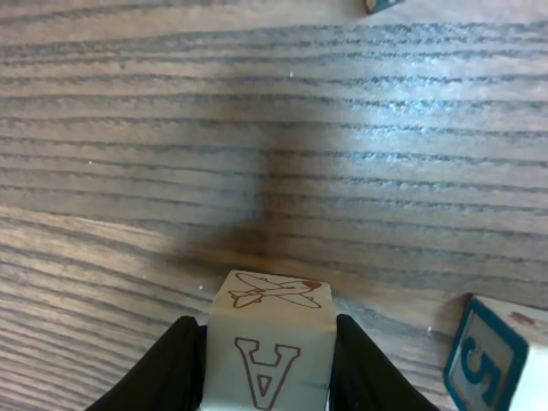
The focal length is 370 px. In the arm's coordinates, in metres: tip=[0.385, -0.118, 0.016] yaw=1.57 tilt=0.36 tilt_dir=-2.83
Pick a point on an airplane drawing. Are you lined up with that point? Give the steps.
Airplane drawing: pixel (290, 290)
Spot straight below the gripper: (251, 337)
Offset right in the picture ≈ 0.010 m
Offset up in the picture ≈ 0.010 m
Picture right, in the arm's axes = (cos(yaw), sin(yaw)) = (cos(1.57), sin(1.57)) = (0.001, 1.000)
Picture up, in the arm's axes = (-sin(yaw), cos(yaw)) = (-1.000, 0.001)
Move = offset right × picture right + offset up × picture up = 0.010 × (0.001, 1.000) + 0.010 × (-1.000, 0.001) = (-0.010, 0.010) m
New position = tip + move = (0.385, -0.118) + (-0.010, 0.010) = (0.375, -0.108) m
Distance to move = √((-0.010)² + 0.010²) = 0.014 m
Lined up (within 0.02 m)? 0.014 < 0.02, so yes
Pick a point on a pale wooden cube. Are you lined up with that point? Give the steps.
Pale wooden cube: pixel (272, 327)
Spot straight below the gripper: (251, 337)
Offset right in the picture ≈ 0.006 m
Offset up in the picture ≈ 0.009 m
Picture right, in the arm's axes = (cos(yaw), sin(yaw)) = (cos(1.57), sin(1.57)) = (0.001, 1.000)
Picture up, in the arm's axes = (-sin(yaw), cos(yaw)) = (-1.000, 0.001)
Move = offset right × picture right + offset up × picture up = 0.006 × (0.001, 1.000) + 0.009 × (-1.000, 0.001) = (-0.009, 0.006) m
New position = tip + move = (0.385, -0.118) + (-0.009, 0.006) = (0.376, -0.112) m
Distance to move = √((-0.009)² + 0.006²) = 0.011 m
Lined up (within 0.02 m)? 0.011 < 0.02, so yes
